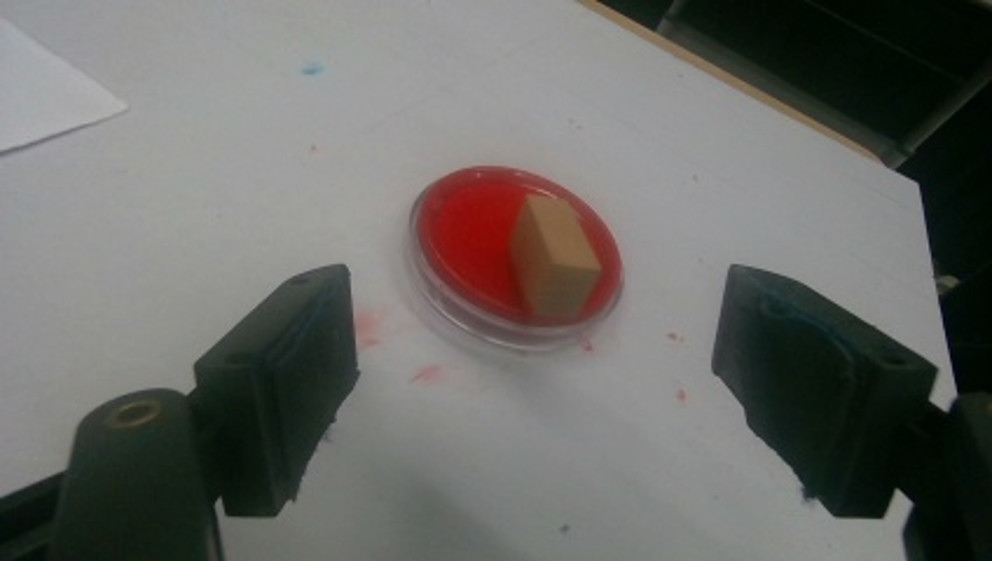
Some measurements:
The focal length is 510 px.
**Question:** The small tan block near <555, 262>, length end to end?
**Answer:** The longest visible dimension of the small tan block near <555, 262> is 4.0 cm.

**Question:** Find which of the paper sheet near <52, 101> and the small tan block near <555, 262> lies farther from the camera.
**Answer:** Of the paper sheet near <52, 101> and the small tan block near <555, 262>, the more remote from the camera is the paper sheet.

